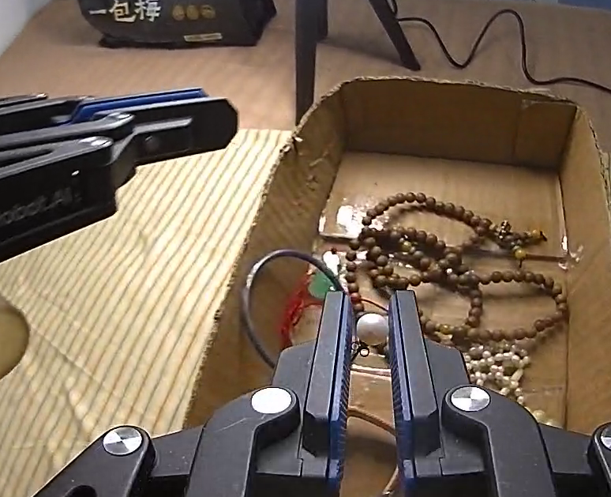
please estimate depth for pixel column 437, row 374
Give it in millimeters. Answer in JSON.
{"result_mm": 90}
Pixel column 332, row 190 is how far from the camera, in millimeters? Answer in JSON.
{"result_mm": 319}
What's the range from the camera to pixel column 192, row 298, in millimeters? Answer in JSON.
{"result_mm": 300}
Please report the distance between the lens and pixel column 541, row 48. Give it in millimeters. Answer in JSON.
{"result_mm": 392}
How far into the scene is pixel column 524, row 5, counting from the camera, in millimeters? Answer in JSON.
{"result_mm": 441}
